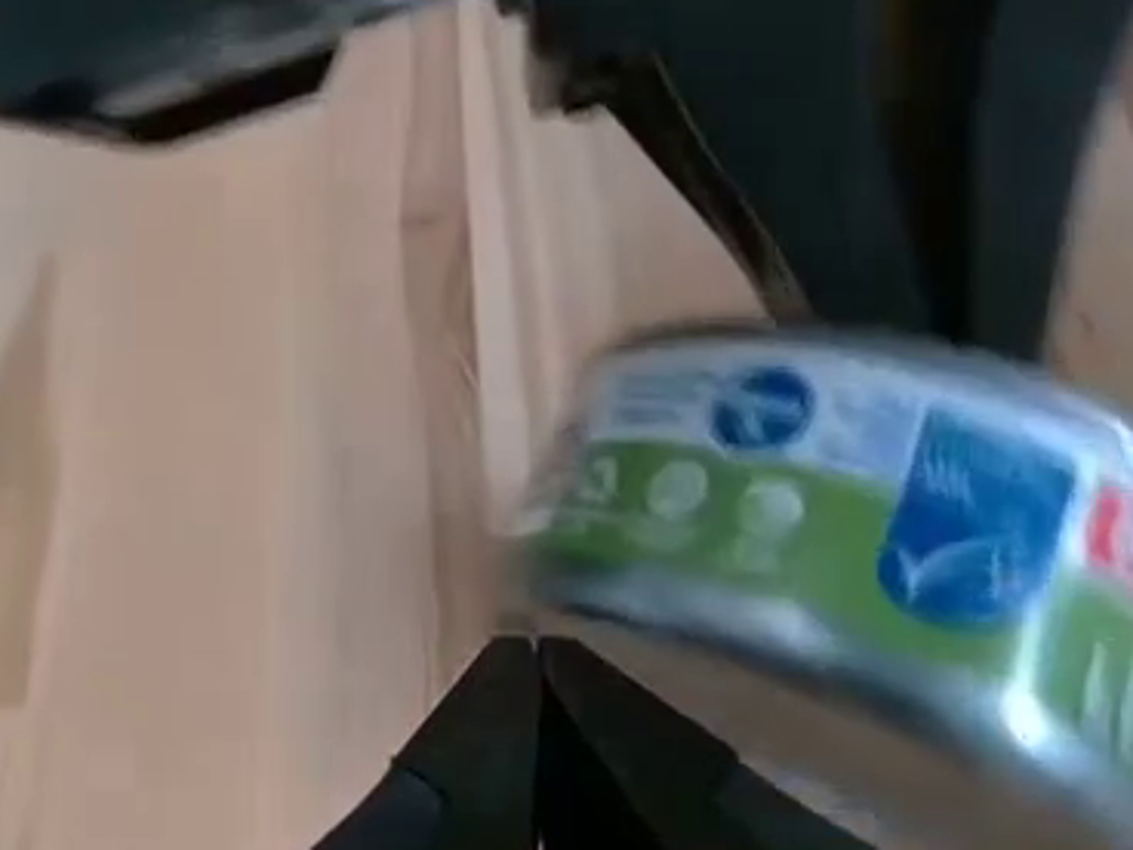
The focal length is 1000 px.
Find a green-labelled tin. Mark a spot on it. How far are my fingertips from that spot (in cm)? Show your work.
Where the fingertips would meet: at (548, 677), depth ≈ 10.9 cm
Green-labelled tin: at (845, 506), depth ≈ 8.7 cm
Ahead = object depth - fingertip depth = 8.7 - 10.9 = -2.2 cm
Right of the fingertips ≈ 2.4 cm
Down from the fingertips ≈ -1.9 cm
Straight-line distance = √(ahead² + right² + down²) = √((-2.2)² + 2.4² + (-1.9)²) = 3.8 cm
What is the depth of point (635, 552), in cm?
9.5
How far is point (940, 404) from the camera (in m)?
0.09
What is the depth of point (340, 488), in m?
0.20
